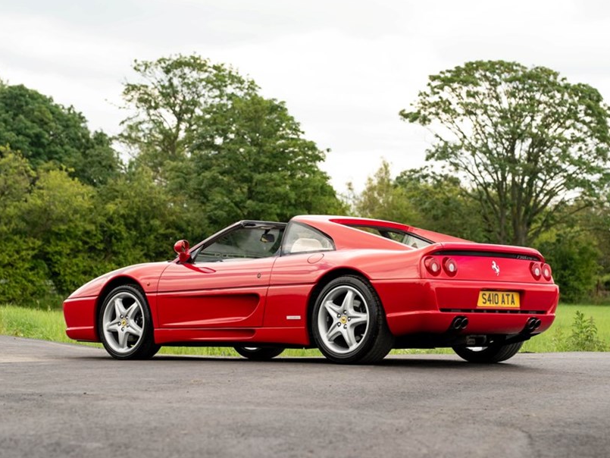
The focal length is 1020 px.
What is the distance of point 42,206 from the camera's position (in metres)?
43.6

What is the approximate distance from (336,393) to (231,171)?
144 ft

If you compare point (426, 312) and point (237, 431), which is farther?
point (426, 312)

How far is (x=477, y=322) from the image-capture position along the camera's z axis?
7.94 metres

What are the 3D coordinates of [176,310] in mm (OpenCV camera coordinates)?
(-1177, 744, 9370)

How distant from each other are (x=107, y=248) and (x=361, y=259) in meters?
39.5

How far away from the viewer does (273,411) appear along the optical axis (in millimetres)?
5222

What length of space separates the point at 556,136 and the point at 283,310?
43.2 metres

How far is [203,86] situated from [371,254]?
5241cm

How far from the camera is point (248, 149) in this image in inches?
1929

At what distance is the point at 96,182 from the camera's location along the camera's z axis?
5913 centimetres

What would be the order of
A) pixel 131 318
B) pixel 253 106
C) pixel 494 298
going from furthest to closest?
pixel 253 106, pixel 131 318, pixel 494 298

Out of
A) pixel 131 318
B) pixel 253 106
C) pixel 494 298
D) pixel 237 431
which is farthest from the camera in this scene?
pixel 253 106

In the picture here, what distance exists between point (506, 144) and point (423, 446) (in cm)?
4753

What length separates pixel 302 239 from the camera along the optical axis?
28.6 feet

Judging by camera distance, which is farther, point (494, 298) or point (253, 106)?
point (253, 106)

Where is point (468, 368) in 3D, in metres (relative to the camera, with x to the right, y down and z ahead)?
(1.32, 1.13, 8.26)

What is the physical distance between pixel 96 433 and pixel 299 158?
46036mm

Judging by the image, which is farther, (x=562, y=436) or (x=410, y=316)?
(x=410, y=316)

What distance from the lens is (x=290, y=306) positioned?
8438 mm

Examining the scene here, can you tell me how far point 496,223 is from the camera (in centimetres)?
5325

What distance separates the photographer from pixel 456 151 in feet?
169

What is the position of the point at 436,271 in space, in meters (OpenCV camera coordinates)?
(1.00, 0.32, 7.79)
